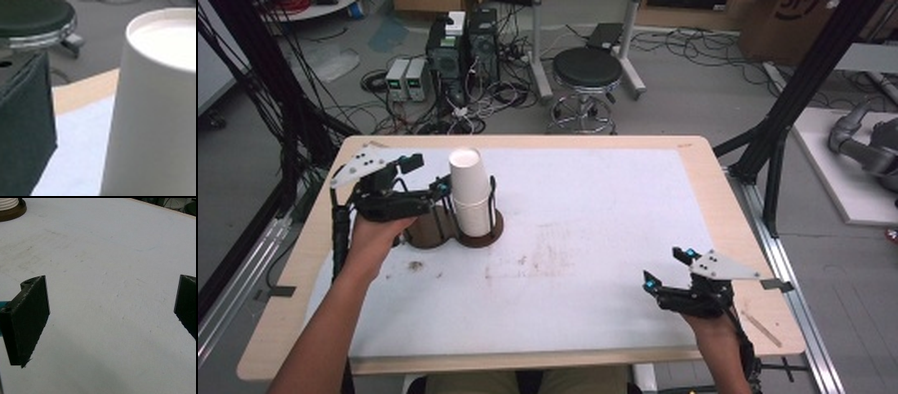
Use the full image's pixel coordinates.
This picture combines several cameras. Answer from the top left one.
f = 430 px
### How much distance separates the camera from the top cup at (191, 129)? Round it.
14 centimetres.

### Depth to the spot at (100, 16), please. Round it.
232 centimetres.

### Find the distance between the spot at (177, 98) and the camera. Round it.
14 centimetres.

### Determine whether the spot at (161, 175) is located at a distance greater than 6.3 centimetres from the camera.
Yes.

